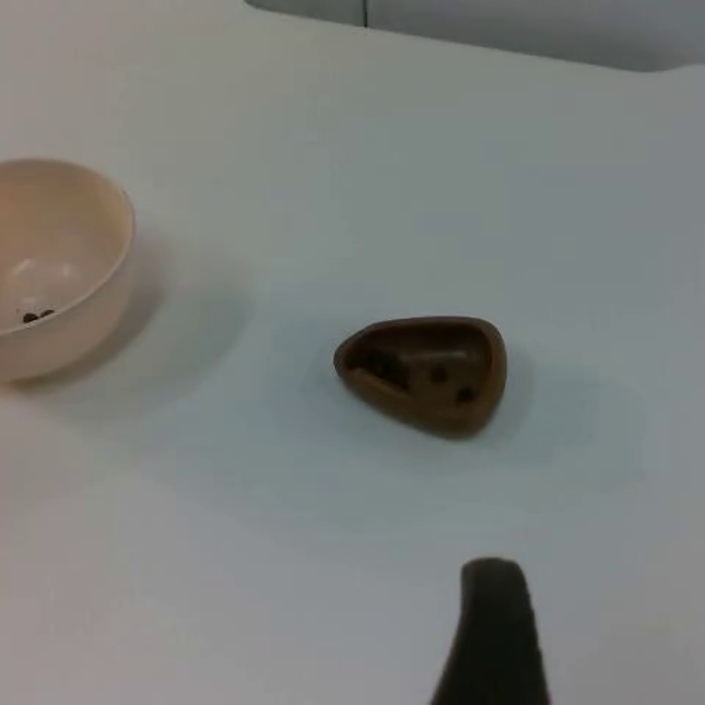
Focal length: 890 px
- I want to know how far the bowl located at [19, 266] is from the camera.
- 56 cm.
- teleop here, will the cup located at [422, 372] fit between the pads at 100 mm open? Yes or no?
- Yes.
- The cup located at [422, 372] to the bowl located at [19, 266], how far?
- 26 cm.
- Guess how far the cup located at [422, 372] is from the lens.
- 49 cm.
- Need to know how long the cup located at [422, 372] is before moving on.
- 9 cm.
